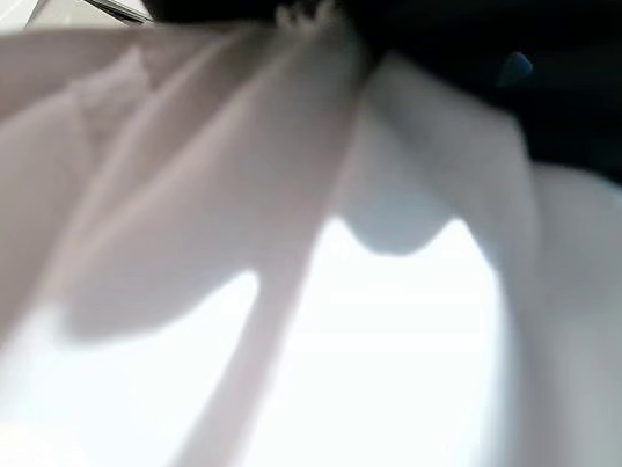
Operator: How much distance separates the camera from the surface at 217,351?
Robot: 8.7 centimeters.
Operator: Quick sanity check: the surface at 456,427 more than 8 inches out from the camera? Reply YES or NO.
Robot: NO.
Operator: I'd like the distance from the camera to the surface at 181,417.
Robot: 8.0 centimeters.
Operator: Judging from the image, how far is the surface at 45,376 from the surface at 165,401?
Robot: 2.9 centimeters.
